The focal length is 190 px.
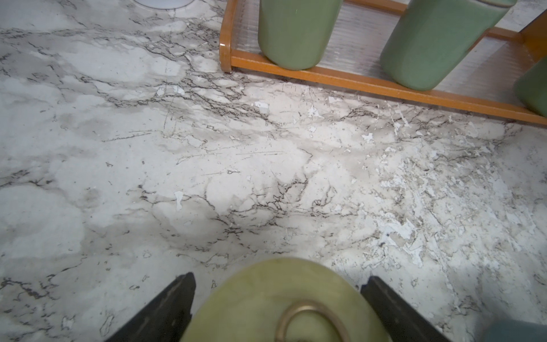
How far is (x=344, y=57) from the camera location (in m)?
0.26

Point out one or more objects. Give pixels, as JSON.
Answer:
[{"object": "upright cream-yellow canister", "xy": [267, 302]}]

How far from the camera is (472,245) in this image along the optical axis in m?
0.19

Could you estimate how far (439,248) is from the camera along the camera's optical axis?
182 mm

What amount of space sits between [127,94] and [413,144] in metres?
0.31

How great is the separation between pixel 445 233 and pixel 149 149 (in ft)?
0.96

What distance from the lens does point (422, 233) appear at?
7.27 inches

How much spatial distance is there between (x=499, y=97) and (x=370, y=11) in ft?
0.75

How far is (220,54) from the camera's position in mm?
190

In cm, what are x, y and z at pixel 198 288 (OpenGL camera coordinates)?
(-5.6, -7.8, -13.9)

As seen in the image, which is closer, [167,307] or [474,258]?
[167,307]

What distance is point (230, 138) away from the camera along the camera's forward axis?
0.622 ft

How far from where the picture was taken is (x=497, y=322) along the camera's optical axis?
0.541 ft

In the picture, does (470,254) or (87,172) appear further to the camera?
(470,254)

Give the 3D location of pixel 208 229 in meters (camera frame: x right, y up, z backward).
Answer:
(-0.055, -0.042, -0.155)

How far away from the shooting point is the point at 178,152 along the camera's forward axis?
0.576 feet

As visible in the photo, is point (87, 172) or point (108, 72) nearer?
point (87, 172)

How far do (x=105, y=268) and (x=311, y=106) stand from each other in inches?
8.97
